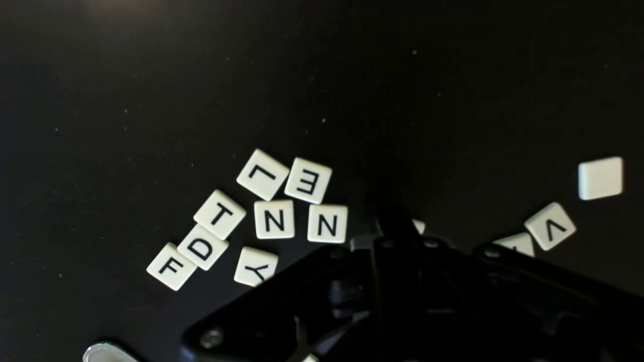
Q1. What distance is there between pixel (468, 40) and the blank tile at (601, 178), in cm?
A1. About 9.4 cm.

Q2. Distance of the blank tile at (601, 178) from the lens, in cm?
A2. About 17.7 cm.

Q3. Can you tell how far pixel (562, 36) is from the camera, in cm?
A3. About 16.1 cm.

Q4. Tell me how far it is between pixel (72, 257) and pixel (466, 68). In cm, please.
A4. About 20.8 cm.

